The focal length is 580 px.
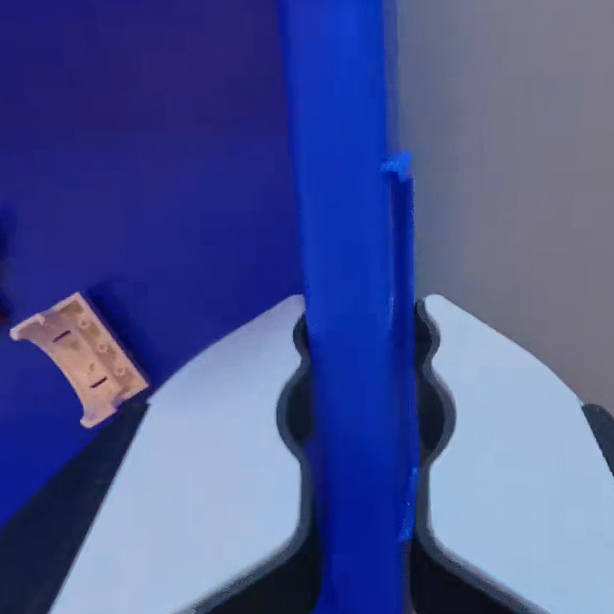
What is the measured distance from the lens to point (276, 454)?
8.4 centimetres

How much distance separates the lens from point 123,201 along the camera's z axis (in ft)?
0.54

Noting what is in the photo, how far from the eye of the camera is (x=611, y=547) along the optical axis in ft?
0.22

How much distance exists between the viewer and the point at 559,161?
13.4 centimetres

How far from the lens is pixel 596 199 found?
13.4 cm

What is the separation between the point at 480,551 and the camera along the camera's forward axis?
0.07 metres

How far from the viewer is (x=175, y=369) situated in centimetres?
17.5
